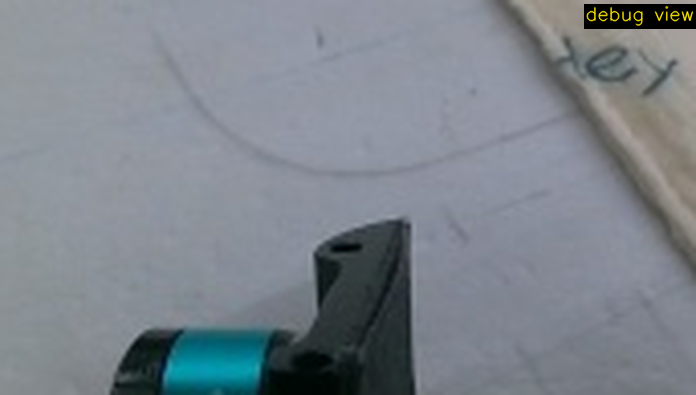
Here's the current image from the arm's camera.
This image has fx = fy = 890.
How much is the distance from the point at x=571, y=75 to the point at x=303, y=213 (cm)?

5.1

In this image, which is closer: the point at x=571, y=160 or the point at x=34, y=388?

point at x=34, y=388

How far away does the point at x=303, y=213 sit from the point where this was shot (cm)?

12.6

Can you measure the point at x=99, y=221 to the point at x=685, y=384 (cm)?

8.1

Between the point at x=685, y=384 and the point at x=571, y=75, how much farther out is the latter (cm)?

3.0

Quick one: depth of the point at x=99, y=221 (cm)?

12.4

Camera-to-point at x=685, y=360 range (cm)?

11.5

